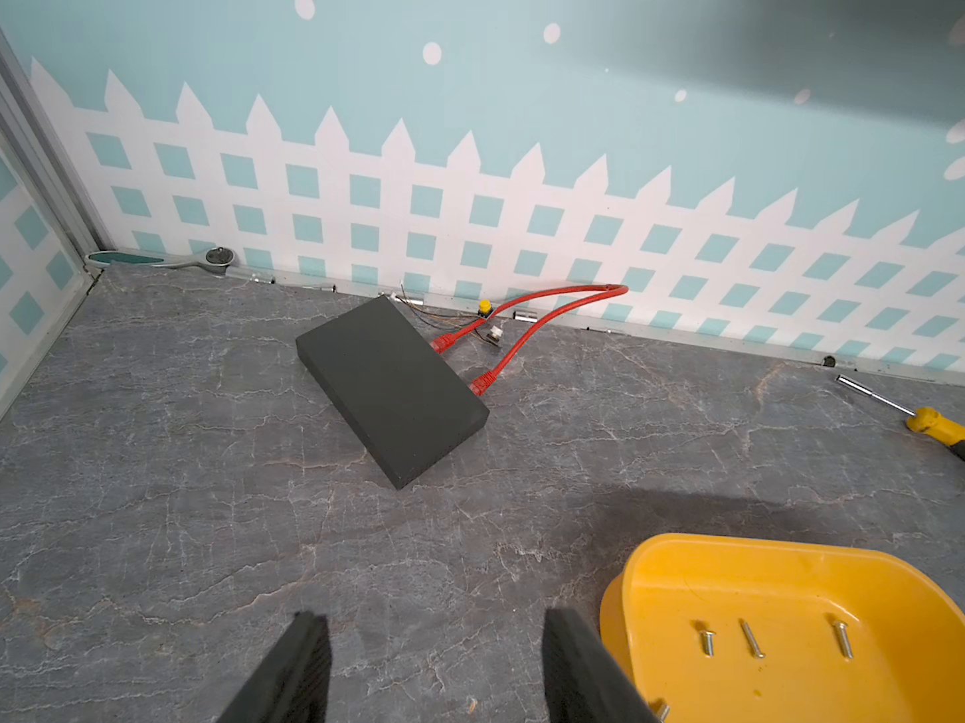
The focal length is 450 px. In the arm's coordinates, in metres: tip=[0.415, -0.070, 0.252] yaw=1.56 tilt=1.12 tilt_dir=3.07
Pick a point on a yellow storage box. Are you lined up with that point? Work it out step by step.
Yellow storage box: pixel (787, 552)
Going straight down, the gripper lands at: (384, 710)
Gap right in the image ≈ 0.277 m
Gap up in the image ≈ 0.084 m
Image right, in the arm's axes = (cos(yaw), sin(yaw)) = (cos(1.56), sin(1.56)) = (0.011, 1.000)
Image up, in the arm's axes = (-sin(yaw), cos(yaw)) = (-1.000, 0.011)
Move = gap right × image right + gap up × image up = 0.277 × (0.011, 1.000) + 0.084 × (-1.000, 0.011) = (-0.081, 0.278) m
Goal = tip + move = (0.415, -0.070) + (-0.081, 0.278) = (0.334, 0.208) m
Distance to move = √((-0.081)² + 0.278²) = 0.290 m
Lined up (within 0.02 m)? 0.290 ≥ 0.02, so no
